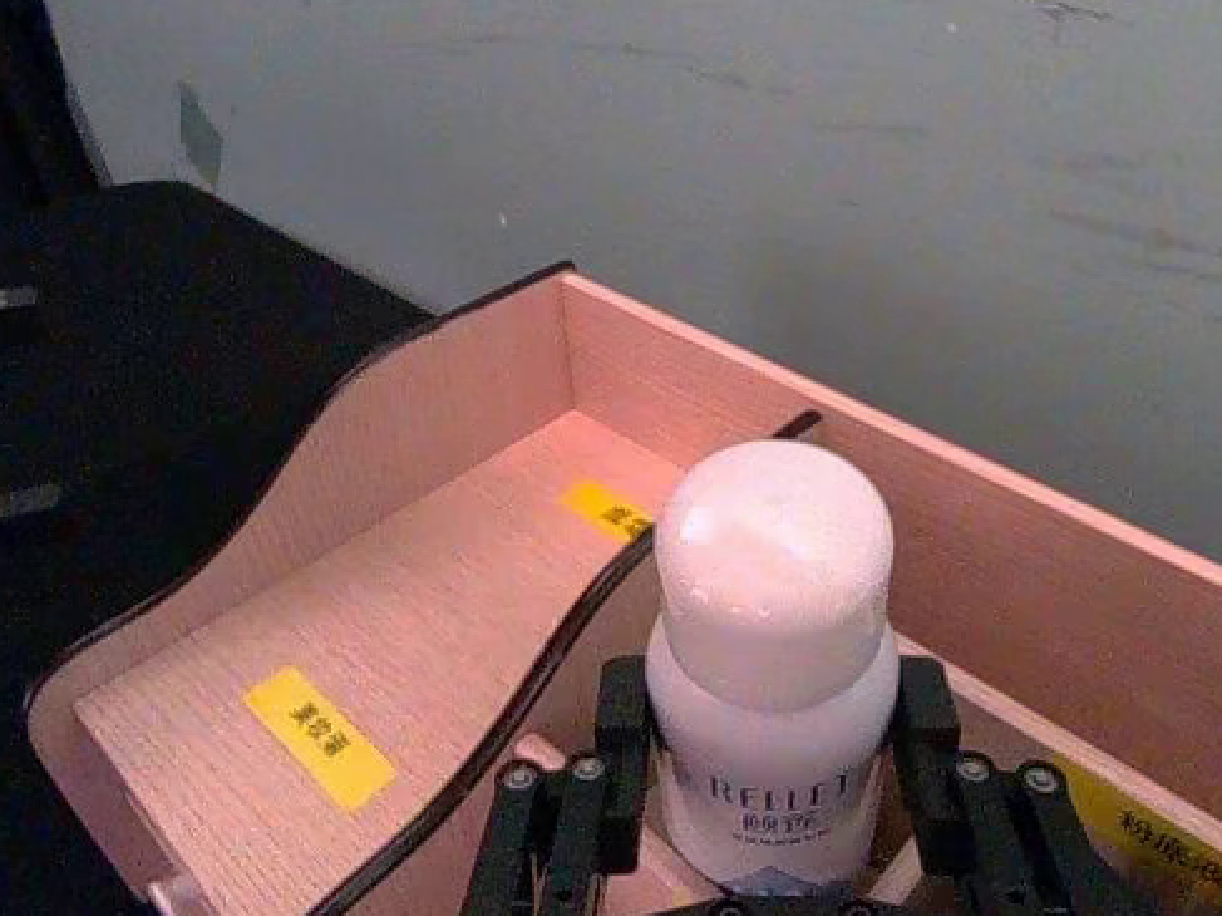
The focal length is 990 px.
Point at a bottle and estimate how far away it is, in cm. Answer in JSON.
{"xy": [774, 658], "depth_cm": 13.2}
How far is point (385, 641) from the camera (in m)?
0.266
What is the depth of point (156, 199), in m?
0.717
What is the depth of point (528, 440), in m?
0.339
